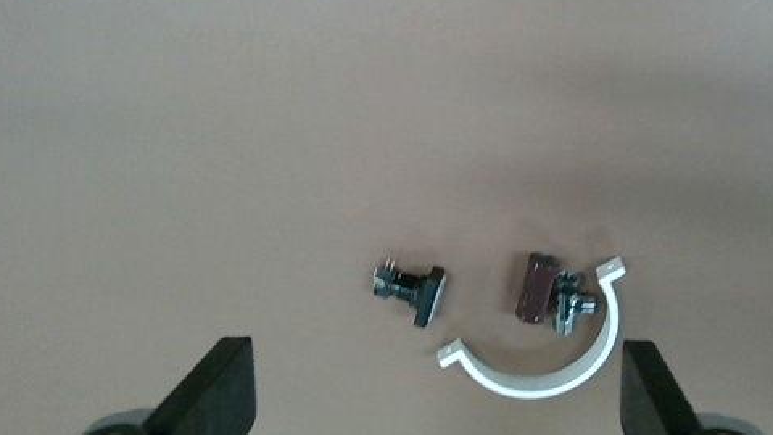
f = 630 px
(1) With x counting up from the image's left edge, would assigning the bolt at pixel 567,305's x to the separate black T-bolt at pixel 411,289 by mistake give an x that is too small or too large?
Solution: too large
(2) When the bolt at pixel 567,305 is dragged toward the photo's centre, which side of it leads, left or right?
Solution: left
